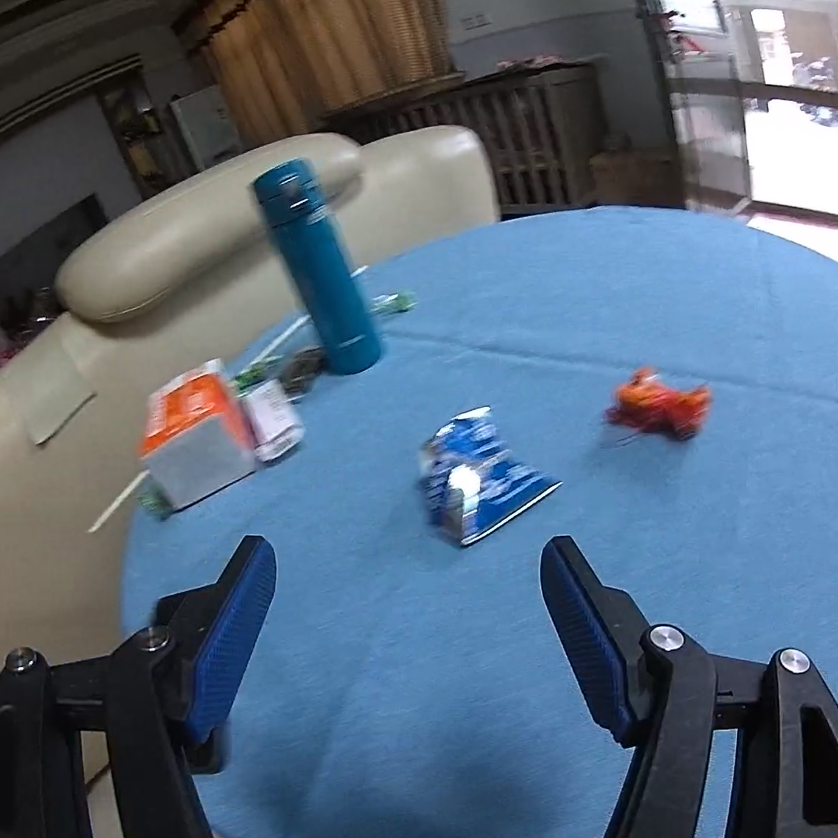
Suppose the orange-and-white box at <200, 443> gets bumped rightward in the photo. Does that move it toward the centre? yes
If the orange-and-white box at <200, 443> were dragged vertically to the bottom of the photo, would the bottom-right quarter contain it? no
